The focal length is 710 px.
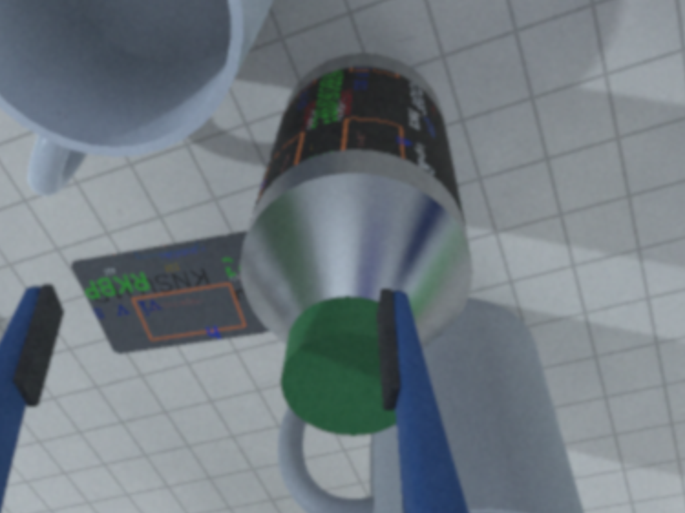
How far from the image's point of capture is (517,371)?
0.278m

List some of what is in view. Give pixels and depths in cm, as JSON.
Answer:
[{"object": "bottle", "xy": [355, 234], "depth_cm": 16.7}, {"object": "card", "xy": [170, 294], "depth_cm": 31.6}]

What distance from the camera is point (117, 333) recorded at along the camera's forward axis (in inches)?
12.97

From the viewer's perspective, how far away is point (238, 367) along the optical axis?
1.112 feet

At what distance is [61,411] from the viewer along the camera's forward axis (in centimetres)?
36.1

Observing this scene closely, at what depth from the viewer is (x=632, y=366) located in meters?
0.327

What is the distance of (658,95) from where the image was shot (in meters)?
0.258

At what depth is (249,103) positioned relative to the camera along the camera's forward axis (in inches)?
10.45
